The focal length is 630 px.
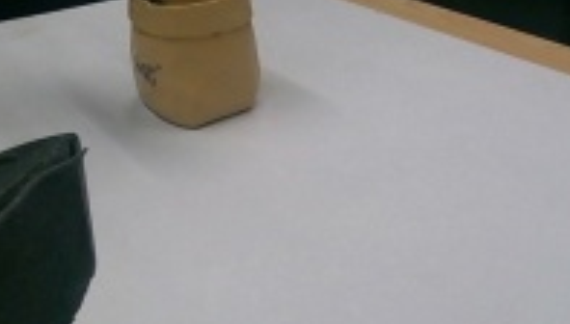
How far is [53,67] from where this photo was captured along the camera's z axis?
0.47m

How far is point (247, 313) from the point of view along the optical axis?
0.24m

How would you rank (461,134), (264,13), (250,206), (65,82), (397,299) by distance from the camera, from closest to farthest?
1. (397,299)
2. (250,206)
3. (461,134)
4. (65,82)
5. (264,13)

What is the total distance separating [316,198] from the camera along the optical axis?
31.0 cm

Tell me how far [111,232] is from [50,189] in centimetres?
22.6

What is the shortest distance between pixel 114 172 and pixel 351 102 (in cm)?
15.2

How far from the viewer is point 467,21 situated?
58.7 cm

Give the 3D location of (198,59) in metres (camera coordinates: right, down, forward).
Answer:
(-0.048, -0.059, 0.358)

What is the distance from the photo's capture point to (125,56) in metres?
0.49

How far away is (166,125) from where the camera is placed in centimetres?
38.5

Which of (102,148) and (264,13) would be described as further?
(264,13)

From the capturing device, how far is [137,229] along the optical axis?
29.5 cm

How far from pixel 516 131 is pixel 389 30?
7.62 inches

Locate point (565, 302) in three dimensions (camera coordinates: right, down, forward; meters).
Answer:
(0.109, 0.054, 0.239)

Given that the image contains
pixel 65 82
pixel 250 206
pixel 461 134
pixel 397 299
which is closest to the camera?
pixel 397 299

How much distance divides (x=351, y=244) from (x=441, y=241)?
40 mm

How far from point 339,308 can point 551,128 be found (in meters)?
0.19

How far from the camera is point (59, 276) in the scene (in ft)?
0.26

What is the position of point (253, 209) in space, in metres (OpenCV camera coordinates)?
(-0.014, 0.022, 0.305)

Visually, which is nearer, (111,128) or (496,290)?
(496,290)

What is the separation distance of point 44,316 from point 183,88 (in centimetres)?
29.6

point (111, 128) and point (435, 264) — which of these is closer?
point (435, 264)

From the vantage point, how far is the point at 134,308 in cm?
25.2
